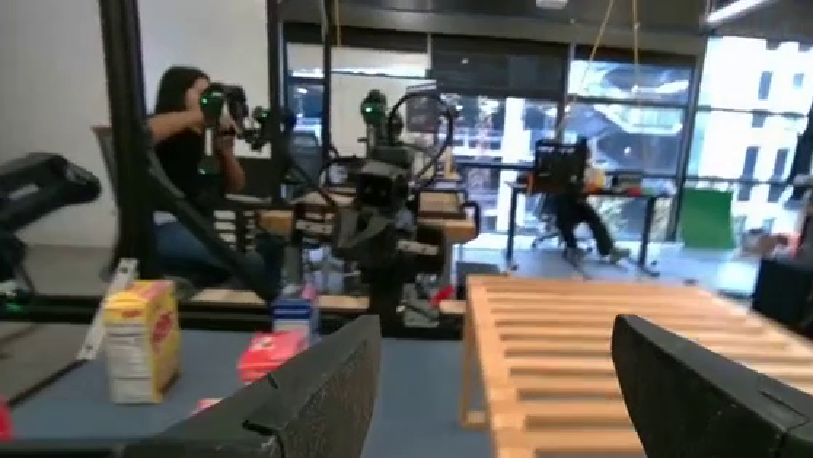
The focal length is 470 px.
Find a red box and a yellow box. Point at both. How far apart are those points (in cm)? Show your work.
Red box: pixel (273, 347), depth: about 40.2 cm
Yellow box: pixel (140, 308), depth: about 48.9 cm
Gap across the image: about 17.8 cm
Depth gap = 48.9 - 40.2 = 8.7 cm
Total distance = sqrt(gap across the image^2 + depth gap^2) = sqrt(17.8^2 + 8.7^2) = 19.8 cm
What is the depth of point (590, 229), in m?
4.398
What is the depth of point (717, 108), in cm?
437.3
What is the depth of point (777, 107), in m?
4.316
